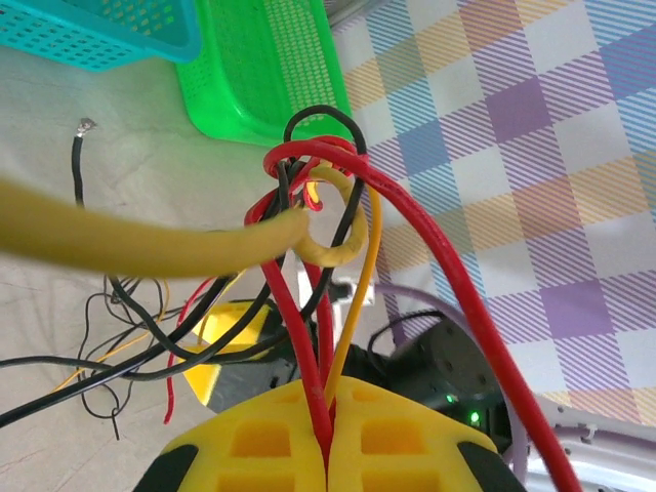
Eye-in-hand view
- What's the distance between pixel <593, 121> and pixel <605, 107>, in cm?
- I get 2.5 centimetres.
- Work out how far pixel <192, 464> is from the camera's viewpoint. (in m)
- Its depth is about 0.059 metres.
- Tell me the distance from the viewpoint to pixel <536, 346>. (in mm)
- Somewhere near 693 millimetres.
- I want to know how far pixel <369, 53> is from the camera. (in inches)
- Roughly 32.9 inches from the viewpoint.
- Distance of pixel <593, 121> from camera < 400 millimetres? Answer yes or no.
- No.
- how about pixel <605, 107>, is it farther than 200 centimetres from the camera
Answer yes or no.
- No.
